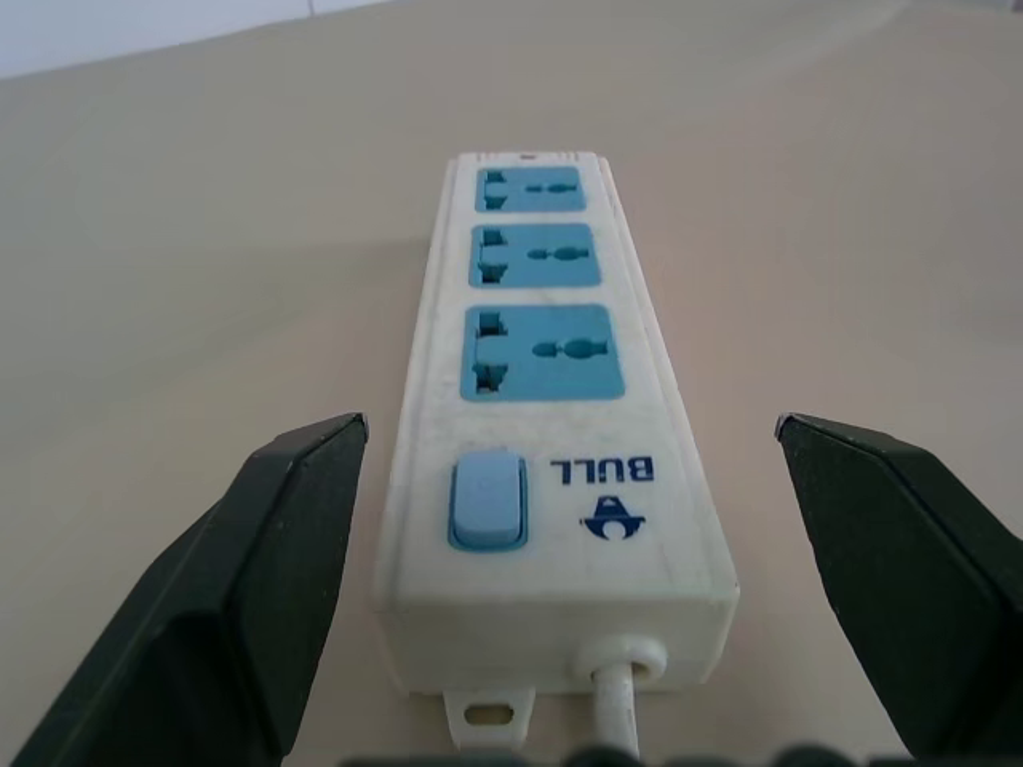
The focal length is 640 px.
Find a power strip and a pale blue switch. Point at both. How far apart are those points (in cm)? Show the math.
Power strip: pixel (552, 558), depth: about 9.7 cm
Pale blue switch: pixel (488, 480), depth: about 10.6 cm
Gap in the image plane: about 1.5 cm
Depth gap = 10.6 - 9.7 = 0.9 cm
Straight-line distance = sqrt(gap in the image plane^2 + depth gap^2) = sqrt(1.5^2 + 0.9^2) = 1.7 cm
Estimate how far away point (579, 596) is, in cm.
9.2
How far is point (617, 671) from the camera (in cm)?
10.0
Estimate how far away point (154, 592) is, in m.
0.061
